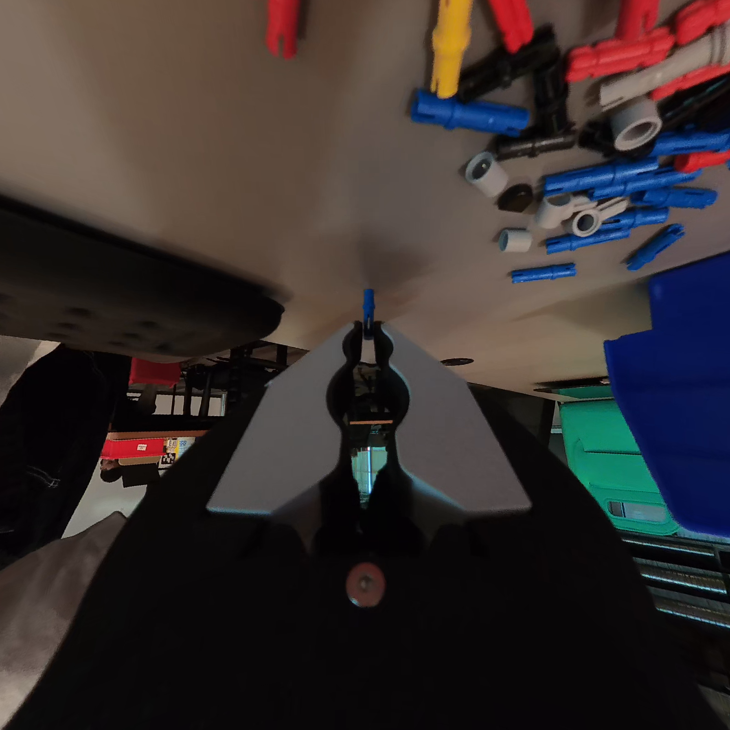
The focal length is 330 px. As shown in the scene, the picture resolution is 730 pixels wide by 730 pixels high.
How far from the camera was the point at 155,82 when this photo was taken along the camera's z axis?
0.062 m

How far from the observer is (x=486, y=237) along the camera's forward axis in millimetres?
113

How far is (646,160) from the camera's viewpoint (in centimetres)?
7.6

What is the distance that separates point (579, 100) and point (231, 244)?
0.347 feet

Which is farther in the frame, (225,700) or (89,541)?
(89,541)

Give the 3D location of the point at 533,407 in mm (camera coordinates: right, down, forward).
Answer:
(556, 138, 1062)

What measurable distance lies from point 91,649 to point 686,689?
81 mm

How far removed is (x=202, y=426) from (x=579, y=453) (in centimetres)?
190.5

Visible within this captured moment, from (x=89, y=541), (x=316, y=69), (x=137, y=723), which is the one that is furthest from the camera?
(x=89, y=541)

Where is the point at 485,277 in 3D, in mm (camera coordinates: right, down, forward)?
(55, -39, 144)

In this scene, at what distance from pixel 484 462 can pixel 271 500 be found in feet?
0.151

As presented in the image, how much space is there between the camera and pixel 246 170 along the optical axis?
0.273 feet

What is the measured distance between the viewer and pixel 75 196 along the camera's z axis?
9.2 centimetres

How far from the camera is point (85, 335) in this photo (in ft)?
0.491

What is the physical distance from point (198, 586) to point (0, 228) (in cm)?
10.7

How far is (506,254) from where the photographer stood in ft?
0.407

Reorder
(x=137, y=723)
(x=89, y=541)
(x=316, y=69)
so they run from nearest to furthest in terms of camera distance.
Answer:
(x=137, y=723), (x=316, y=69), (x=89, y=541)

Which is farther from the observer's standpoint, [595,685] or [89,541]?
[89,541]

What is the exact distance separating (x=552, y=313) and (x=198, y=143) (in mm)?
191

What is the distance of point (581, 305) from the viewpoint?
178 mm

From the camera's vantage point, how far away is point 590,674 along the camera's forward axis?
0.135 ft

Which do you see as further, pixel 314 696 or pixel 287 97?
pixel 287 97

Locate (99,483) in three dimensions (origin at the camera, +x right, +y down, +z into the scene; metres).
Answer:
(-2.562, 1.141, 3.292)
